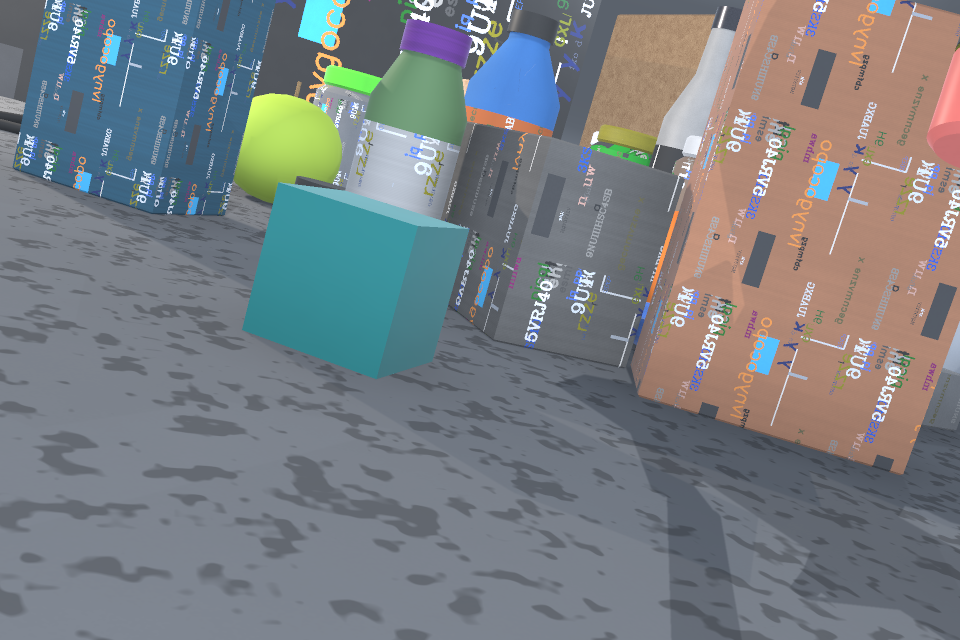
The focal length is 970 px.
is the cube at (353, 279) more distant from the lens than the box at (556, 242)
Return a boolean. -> false
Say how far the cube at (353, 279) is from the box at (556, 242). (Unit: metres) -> 0.125 m
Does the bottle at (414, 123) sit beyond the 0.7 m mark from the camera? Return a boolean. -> false
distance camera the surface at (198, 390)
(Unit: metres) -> 0.215 m
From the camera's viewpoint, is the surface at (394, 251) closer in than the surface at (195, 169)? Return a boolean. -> true
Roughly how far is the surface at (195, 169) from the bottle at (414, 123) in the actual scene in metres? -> 0.124 m
